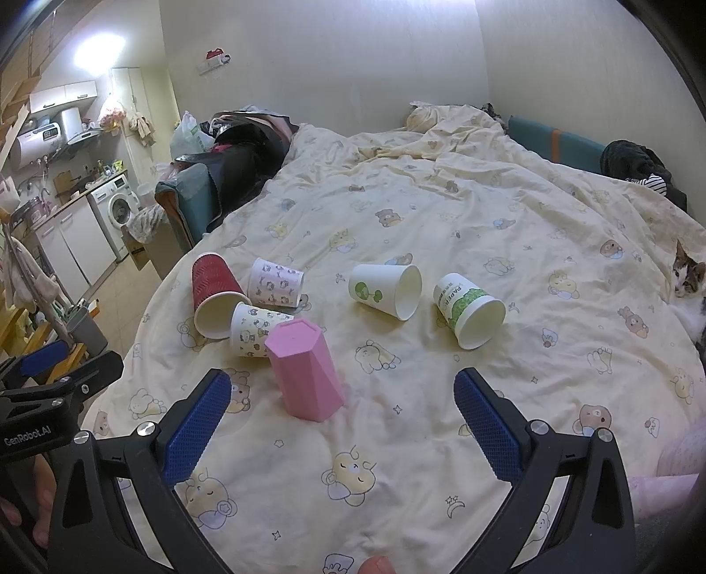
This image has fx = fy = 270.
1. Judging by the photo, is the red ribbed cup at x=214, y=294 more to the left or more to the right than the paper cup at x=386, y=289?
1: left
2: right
1: left
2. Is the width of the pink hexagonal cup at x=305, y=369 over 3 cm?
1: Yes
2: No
1: Yes
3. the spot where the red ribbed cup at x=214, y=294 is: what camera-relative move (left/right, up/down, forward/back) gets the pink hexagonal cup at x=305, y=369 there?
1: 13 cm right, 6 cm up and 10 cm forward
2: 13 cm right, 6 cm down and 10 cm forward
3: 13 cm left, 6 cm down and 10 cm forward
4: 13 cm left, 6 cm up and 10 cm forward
4: 13 cm left, 6 cm up and 10 cm forward
